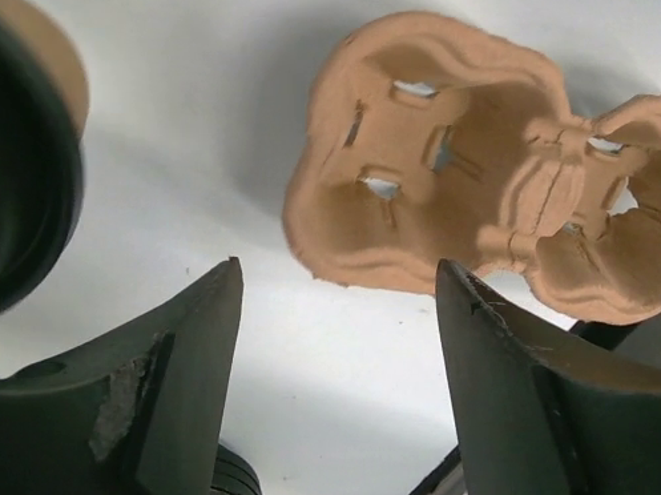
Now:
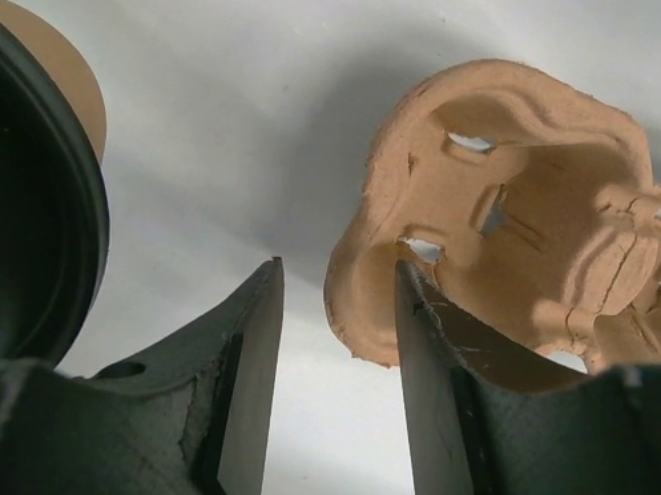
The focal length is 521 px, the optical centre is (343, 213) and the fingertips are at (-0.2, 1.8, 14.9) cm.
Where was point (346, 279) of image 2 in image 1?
[299, 211]
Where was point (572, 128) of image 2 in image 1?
[489, 68]
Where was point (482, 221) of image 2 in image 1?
[433, 159]
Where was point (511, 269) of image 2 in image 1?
[459, 201]
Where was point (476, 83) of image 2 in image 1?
[396, 33]
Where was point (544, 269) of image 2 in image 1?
[483, 198]
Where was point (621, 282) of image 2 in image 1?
[552, 206]
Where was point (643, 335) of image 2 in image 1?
[587, 258]
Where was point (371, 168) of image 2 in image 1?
[310, 112]
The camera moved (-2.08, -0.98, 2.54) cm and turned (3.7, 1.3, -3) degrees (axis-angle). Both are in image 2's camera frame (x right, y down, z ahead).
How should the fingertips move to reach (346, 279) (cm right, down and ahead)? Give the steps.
Match in image 1: (299, 211)
Lens distortion: small
Without the rotation = (299, 211) rotated by (-3.7, -1.3, 3) degrees = (286, 242)
Shift in x = 286 − 346 = -60 px
Pixels from centre = 286 − 343 = -57 px
Depth = (focal length × move right − pixels from centre × move ahead) ÷ shift = (521 × (-2.08) − (-57) × 2.54) ÷ (-60) = (-1083.68 − (-144.78)) ÷ (-60) = -938.9 ÷ (-60) = 15.6 cm
Right of the camera = (x − centre x) × depth ÷ focal length = (346 − 343) × 15.6 ÷ 521 = 0.1 cm
Down from the camera = (y − centre y) × depth ÷ focal length = (279 − 213) × 15.6 ÷ 521 = 2.0 cm
From the fingertips = (right, down, depth) − fingertips = (0.1, 2.0, 15.6) − (-0.2, 1.8, 14.9) = (0.3, 0.2, 0.7) cm
Between the fingers? yes
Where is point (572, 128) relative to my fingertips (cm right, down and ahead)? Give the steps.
Match in image 1: (489, 68)
Lens distortion: small
Without the rotation = (489, 68) rotated by (-3.7, -1.3, 3) degrees = (481, 112)
Shift in x = 481 − 572 = -91 px
Pixels from centre = 481 − 343 = 138 px
Depth = (focal length × move right − pixels from centre × move ahead) ÷ shift = (521 × (-2.08) − 138 × 2.54) ÷ (-91) = (-1083.68 − 350.52) ÷ (-91) = -1434.2 ÷ (-91) = 15.8 cm
Right of the camera = (x − centre x) × depth ÷ focal length = (572 − 343) × 15.8 ÷ 521 = 6.9 cm
Down from the camera = (y − centre y) × depth ÷ focal length = (128 − 213) × 15.8 ÷ 521 = -2.6 cm
From the fingertips = (right, down, depth) − fingertips = (6.9, -2.6, 15.8) − (-0.2, 1.8, 14.9) = (7.1, -4.4, 0.9) cm
Between the fingers? no
